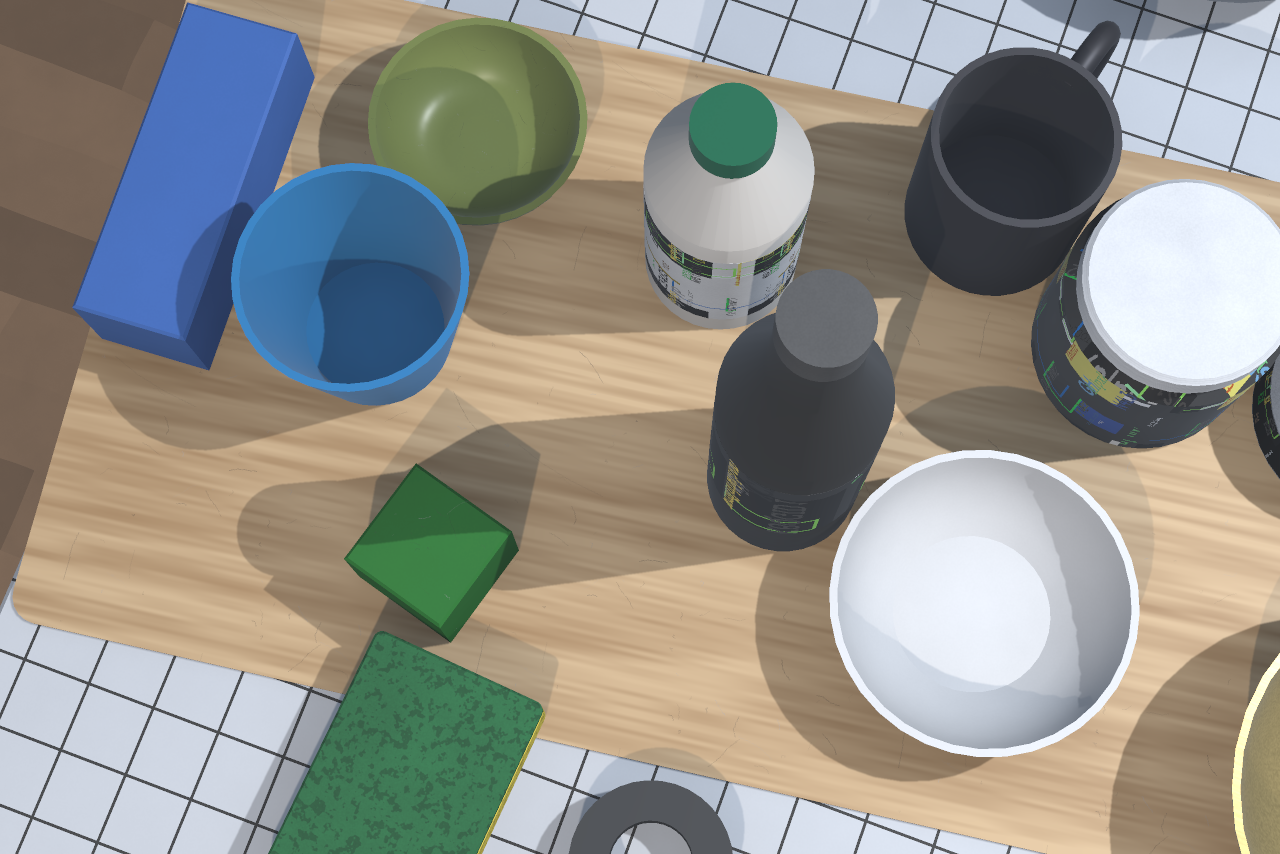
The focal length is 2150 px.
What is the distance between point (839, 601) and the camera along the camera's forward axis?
2.654 feet

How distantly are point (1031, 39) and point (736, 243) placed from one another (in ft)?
0.683

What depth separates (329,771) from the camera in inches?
31.68

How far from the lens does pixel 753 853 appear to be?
0.824m

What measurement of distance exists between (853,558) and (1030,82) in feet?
0.638

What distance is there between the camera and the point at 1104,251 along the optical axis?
0.774m

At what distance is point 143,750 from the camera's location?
83.4cm

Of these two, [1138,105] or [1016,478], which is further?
[1138,105]

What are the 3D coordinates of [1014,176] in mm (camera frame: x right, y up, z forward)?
(153, 102, 878)

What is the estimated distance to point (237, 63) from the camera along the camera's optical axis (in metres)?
0.845

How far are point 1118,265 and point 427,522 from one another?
0.887 feet

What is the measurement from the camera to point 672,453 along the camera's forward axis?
857mm

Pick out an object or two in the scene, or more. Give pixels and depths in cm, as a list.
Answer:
- bottle (725, 205): 75.2 cm

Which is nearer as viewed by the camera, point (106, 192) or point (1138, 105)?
point (1138, 105)

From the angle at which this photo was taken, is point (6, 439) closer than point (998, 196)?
No

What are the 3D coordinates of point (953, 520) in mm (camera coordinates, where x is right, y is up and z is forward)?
(123, -37, 842)

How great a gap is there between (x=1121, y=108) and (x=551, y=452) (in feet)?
0.905

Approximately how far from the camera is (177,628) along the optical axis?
84.3 centimetres
